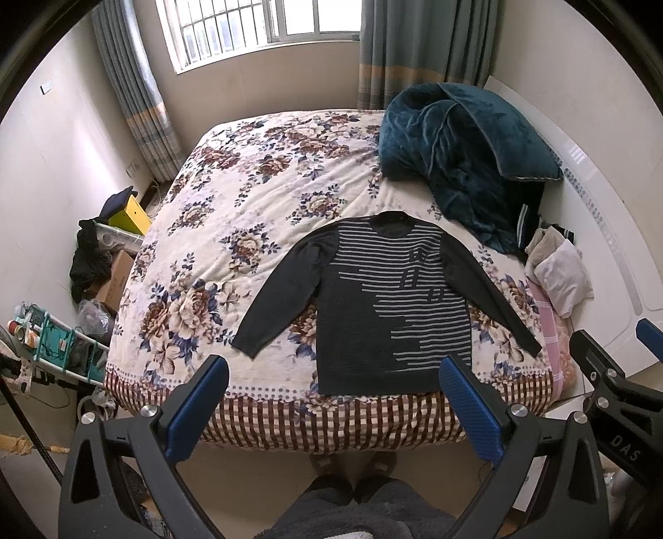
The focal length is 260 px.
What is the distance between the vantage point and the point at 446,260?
2.585ft

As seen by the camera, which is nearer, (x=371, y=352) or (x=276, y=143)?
(x=371, y=352)

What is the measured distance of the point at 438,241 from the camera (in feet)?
2.723

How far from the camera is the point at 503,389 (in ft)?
1.868

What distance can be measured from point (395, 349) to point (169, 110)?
2.178 metres

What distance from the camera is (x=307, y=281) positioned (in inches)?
30.02

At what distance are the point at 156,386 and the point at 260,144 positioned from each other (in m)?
1.202

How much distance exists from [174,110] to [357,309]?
1.998m

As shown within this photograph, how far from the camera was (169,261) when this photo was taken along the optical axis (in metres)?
0.826

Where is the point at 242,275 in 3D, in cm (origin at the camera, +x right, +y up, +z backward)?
(-29.7, 1.7, -79.2)

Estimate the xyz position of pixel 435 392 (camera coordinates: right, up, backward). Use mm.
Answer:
(270, -295, -584)

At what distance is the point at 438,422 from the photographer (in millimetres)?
544

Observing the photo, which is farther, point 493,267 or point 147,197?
point 147,197

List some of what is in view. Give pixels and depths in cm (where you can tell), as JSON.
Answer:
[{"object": "white headboard", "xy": [600, 216]}, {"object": "floral bed", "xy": [232, 216], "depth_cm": 92.0}, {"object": "teal plush blanket", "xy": [459, 154], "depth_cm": 84.3}, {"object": "rack", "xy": [62, 332]}]

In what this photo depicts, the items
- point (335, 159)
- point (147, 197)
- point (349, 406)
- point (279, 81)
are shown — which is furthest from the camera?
point (147, 197)

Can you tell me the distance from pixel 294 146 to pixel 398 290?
0.882m

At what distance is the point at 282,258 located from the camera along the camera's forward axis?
82.3cm

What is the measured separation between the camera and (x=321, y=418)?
1.854 ft
